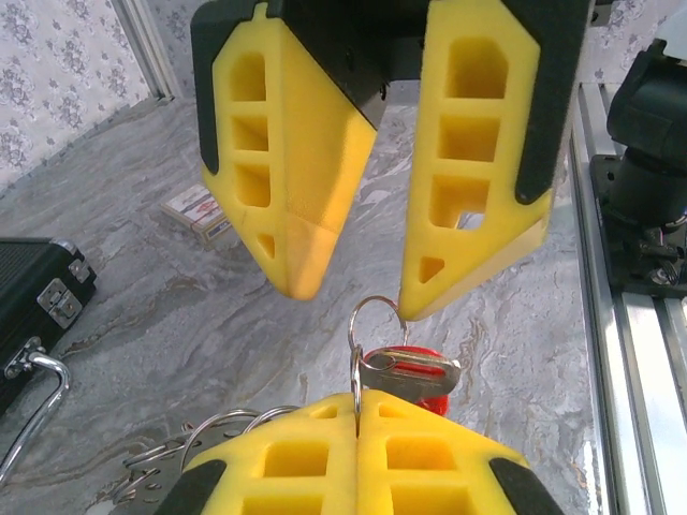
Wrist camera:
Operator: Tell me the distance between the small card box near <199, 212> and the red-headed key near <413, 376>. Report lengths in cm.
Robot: Somewhere around 39.7 cm.
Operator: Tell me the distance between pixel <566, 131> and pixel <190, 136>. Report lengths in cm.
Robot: Somewhere around 64.4 cm.
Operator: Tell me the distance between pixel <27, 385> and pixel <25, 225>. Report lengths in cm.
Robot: Somewhere around 26.0 cm.
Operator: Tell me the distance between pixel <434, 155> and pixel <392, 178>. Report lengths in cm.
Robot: Somewhere around 42.3 cm.
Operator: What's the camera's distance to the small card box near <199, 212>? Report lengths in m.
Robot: About 0.453 m from the camera.
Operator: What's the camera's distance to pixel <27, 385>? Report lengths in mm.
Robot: Looks like 337 mm.
